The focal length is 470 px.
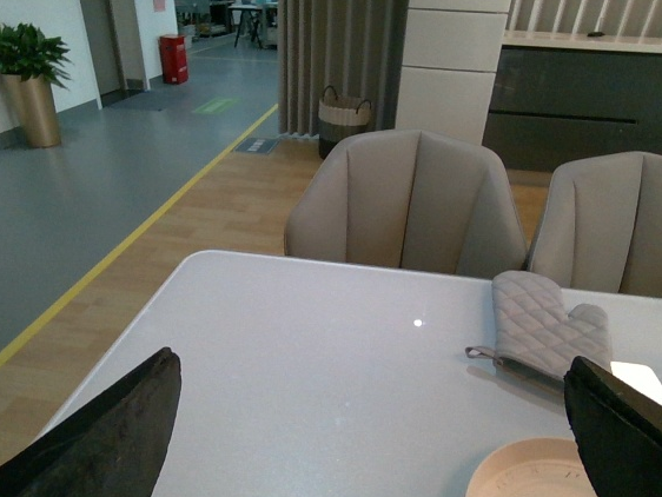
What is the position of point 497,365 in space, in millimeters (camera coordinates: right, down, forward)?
(208, 146, 581)

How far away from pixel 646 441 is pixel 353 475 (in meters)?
0.422

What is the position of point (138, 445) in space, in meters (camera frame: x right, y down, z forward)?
(-0.034, 0.034, 0.080)

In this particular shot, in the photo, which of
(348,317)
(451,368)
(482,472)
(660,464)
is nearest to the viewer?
(660,464)

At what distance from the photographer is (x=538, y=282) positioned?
0.723 m

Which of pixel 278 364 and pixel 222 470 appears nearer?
pixel 222 470

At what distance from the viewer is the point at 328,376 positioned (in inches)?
22.65

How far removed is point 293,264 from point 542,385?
449 mm

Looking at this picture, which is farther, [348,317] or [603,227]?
[603,227]

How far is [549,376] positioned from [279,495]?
13.01 inches

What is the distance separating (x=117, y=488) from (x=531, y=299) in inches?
27.04

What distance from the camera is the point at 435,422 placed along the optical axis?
1.679ft

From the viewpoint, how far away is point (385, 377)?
1.886 ft

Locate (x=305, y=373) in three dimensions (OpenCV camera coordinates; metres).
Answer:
(-0.031, 0.156, 0.579)

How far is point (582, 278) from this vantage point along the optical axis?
0.884 metres

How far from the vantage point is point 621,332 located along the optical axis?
2.184ft

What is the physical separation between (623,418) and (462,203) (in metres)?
0.828

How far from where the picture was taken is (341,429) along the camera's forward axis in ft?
1.644

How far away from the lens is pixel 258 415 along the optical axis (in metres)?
0.517

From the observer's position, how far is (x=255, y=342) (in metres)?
0.634

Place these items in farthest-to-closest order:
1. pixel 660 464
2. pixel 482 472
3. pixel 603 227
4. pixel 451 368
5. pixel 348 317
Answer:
pixel 603 227 → pixel 348 317 → pixel 451 368 → pixel 482 472 → pixel 660 464

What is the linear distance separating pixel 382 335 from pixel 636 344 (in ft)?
1.150

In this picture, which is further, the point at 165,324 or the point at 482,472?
the point at 165,324
